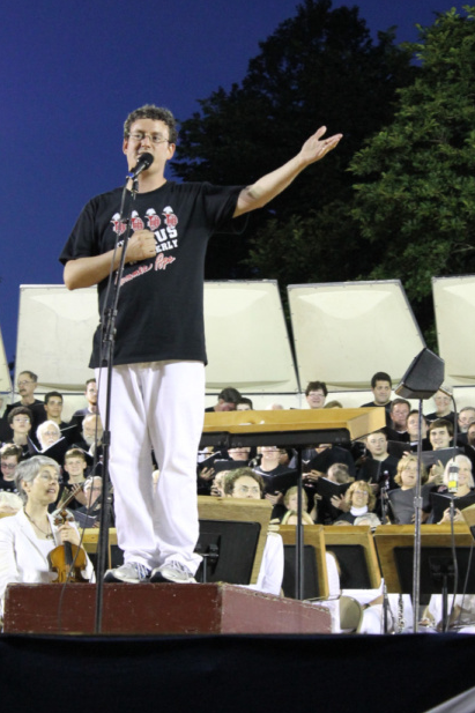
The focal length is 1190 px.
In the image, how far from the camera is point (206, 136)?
26.6 meters

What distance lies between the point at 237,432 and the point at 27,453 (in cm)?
552

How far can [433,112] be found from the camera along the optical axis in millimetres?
18336

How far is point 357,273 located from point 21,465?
16246mm

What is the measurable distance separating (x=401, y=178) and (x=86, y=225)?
14.9 m

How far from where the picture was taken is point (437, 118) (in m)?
18.5

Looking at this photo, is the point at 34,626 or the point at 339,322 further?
the point at 339,322

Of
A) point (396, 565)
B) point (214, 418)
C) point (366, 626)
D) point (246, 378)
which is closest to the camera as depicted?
point (214, 418)

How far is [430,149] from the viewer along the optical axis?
1851cm

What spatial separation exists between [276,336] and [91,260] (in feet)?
31.8

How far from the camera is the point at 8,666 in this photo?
2.75 metres

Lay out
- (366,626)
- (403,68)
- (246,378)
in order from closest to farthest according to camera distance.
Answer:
1. (366,626)
2. (246,378)
3. (403,68)

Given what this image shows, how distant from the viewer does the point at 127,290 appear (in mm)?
3881

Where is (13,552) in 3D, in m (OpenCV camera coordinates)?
(-1.01, 0.89, 5.32)

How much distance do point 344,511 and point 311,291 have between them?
18.7 feet

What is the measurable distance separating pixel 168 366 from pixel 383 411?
1.19 m

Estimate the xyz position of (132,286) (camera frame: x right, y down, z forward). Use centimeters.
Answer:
(-34, -23, 388)

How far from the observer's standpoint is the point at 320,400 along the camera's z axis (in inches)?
416

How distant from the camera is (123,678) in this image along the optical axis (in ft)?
8.93

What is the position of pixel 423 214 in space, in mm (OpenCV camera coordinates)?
(2784, -2128, 17984)

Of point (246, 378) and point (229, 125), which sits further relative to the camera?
point (229, 125)

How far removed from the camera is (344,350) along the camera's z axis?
43.8 ft

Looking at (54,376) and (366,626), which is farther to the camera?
(54,376)
